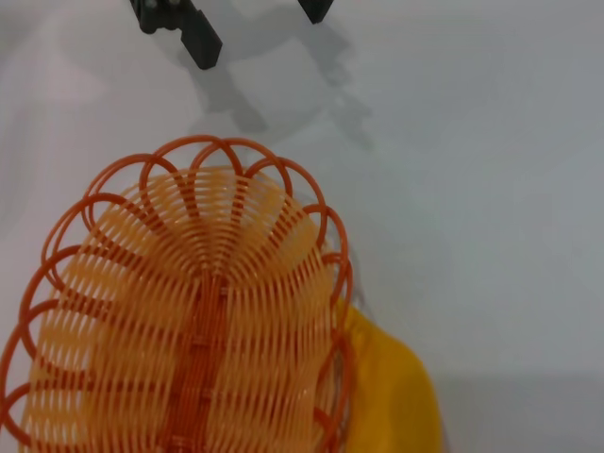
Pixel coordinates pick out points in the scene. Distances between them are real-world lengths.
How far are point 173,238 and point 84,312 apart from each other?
5.1 centimetres

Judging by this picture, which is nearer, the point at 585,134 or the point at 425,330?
the point at 425,330

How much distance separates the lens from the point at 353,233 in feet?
0.959

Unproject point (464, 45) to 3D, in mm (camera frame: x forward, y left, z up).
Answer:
(370, -101, 117)

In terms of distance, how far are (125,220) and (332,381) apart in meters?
0.120

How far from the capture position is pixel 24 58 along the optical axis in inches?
13.92

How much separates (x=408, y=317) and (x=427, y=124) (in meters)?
0.124

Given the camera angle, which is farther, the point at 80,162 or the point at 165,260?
the point at 80,162

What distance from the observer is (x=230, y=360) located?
9.79 inches

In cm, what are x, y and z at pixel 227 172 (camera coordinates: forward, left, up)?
(27.6, 3.9, 2.7)

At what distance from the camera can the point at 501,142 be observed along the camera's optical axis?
1.073ft

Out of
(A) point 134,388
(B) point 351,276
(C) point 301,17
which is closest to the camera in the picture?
(A) point 134,388

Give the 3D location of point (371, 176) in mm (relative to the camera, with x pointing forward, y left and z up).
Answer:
(312, -35, 28)

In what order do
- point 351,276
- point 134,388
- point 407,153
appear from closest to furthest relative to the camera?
point 134,388, point 351,276, point 407,153

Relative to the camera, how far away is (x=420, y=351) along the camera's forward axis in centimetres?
25.9

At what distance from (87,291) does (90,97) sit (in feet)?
0.447

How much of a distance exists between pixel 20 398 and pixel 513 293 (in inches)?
8.95

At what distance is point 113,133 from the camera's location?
1.063 feet

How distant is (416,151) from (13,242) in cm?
21.6

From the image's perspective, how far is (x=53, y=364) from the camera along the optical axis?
23.9 centimetres

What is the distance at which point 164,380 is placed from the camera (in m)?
0.244

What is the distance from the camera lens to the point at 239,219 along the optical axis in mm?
275

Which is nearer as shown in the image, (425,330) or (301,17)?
(425,330)
